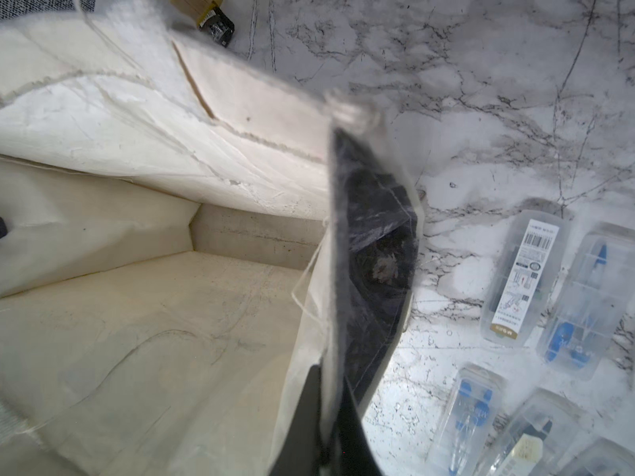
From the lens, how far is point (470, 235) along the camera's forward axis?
0.283 meters

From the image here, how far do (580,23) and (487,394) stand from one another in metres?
0.359

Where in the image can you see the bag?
[119,329]

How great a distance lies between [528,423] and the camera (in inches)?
10.64

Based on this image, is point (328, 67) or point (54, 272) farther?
point (328, 67)

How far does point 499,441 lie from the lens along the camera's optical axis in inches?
11.06

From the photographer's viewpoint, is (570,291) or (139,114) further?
(570,291)

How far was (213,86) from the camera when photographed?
0.084 m

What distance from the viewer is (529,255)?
0.263 m

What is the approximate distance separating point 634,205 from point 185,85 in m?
0.368

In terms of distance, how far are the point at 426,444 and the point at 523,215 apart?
0.263 m

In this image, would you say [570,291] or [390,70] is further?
[390,70]

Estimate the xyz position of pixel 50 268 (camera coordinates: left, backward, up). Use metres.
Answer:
(0.240, -0.249, -0.026)

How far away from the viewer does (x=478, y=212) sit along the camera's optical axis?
10.98 inches

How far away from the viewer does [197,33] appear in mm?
78

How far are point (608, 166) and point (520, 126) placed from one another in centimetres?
8.3

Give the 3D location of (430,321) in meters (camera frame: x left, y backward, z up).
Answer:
(-0.130, -0.301, -0.089)

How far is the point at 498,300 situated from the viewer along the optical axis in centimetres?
27.5
